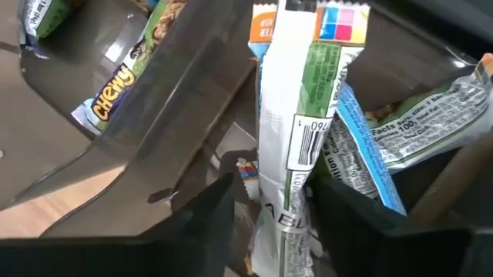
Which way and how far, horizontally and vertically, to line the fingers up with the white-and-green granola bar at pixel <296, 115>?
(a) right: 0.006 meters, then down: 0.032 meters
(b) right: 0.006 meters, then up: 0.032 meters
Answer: b
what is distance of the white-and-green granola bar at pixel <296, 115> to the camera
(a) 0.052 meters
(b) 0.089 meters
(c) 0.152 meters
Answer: b
